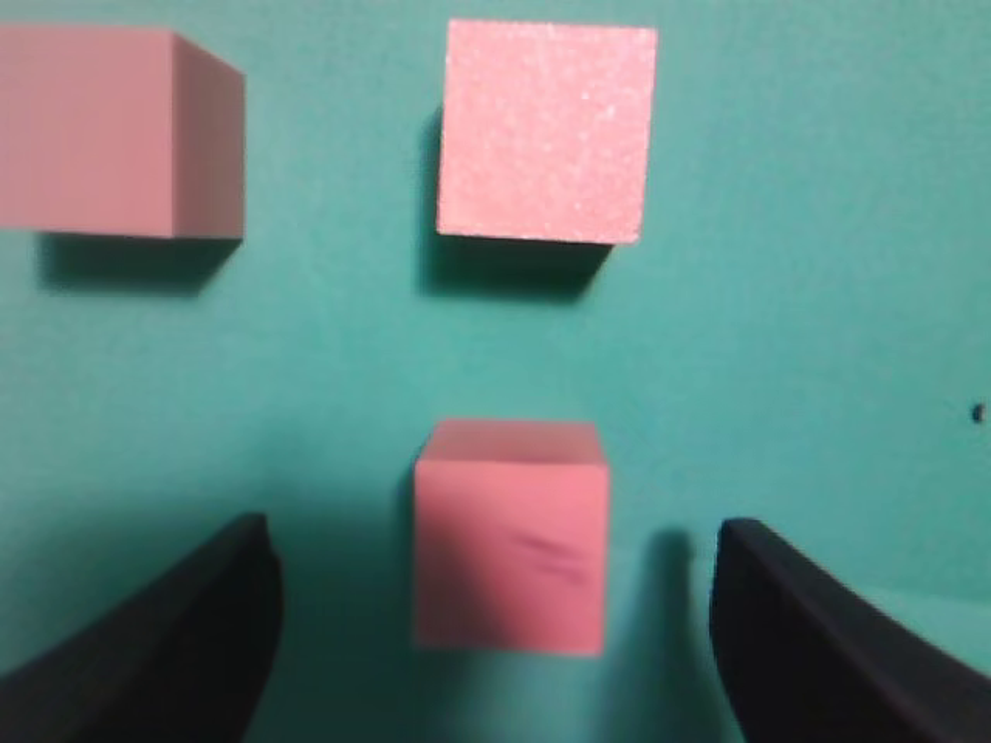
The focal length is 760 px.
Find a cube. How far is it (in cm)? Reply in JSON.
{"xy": [511, 496], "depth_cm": 11.4}
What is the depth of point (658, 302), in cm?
14.0
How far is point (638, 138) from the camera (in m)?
0.11
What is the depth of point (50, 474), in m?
0.15
